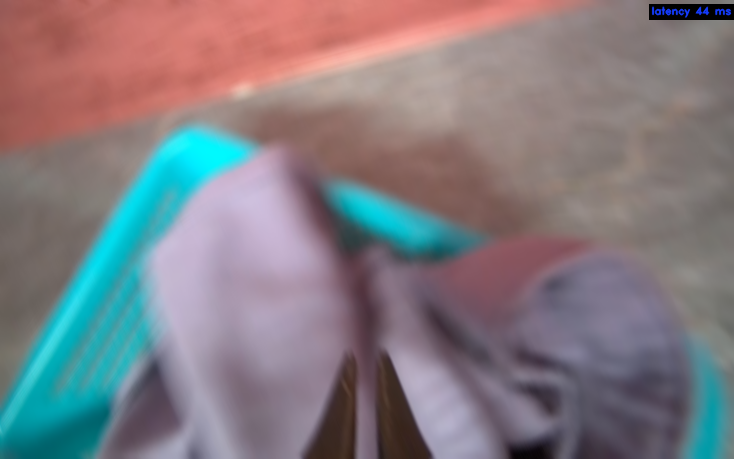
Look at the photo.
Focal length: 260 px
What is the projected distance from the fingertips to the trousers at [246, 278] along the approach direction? 5.9 centimeters
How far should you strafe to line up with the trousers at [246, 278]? 6.9 centimeters left
